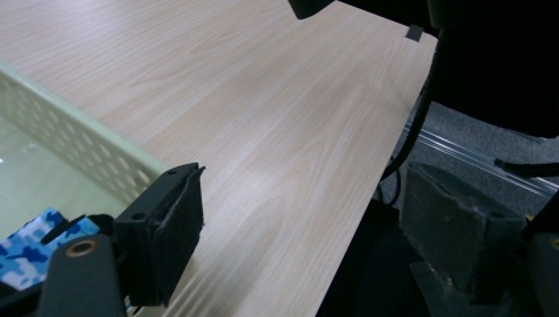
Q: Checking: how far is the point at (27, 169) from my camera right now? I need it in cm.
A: 22.0
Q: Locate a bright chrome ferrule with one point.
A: Bright chrome ferrule not visible
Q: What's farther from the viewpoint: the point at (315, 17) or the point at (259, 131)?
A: point at (315, 17)
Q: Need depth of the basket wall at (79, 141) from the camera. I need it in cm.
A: 18.0
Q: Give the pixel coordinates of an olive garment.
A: Not in view
